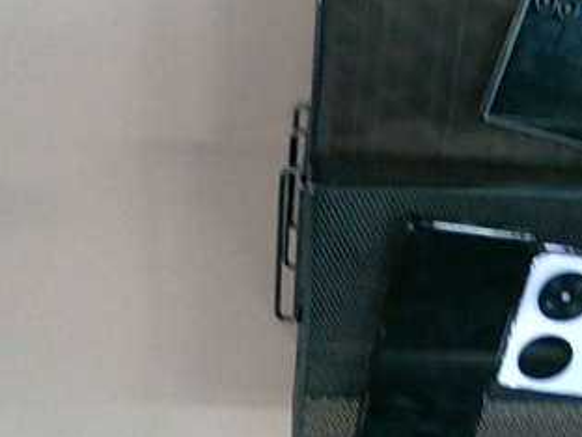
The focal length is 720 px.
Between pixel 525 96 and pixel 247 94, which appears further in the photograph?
pixel 247 94

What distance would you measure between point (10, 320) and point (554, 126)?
0.413 metres

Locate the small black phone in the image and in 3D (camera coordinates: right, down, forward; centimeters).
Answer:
(568,62), at (16.3, -9.2, 41.3)

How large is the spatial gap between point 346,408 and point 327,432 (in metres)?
0.028

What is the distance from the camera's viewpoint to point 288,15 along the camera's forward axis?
467 mm

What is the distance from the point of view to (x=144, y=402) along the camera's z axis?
0.583 m

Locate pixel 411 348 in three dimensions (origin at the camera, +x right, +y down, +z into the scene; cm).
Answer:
(6.7, 7.2, 39.9)

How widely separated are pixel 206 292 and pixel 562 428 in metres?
0.269

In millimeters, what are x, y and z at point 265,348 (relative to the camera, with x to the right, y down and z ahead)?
(-19, 100, 564)

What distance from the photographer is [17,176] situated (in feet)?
1.675

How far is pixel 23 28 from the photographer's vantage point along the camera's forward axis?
47.1cm

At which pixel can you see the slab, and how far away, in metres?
[429,342], 0.397 metres

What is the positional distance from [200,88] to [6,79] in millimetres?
127

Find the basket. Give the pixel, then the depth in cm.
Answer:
[312, 193], 35.1 cm

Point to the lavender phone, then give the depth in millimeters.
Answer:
[579, 324], 392 millimeters

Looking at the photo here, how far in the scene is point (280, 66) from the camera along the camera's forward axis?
48.0cm

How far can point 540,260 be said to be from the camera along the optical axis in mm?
382

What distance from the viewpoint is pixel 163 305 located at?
1.801ft

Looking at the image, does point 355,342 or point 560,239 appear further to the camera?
point 560,239

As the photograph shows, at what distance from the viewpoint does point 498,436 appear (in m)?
0.463

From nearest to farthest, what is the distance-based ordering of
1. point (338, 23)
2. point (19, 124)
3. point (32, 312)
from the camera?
point (338, 23), point (19, 124), point (32, 312)
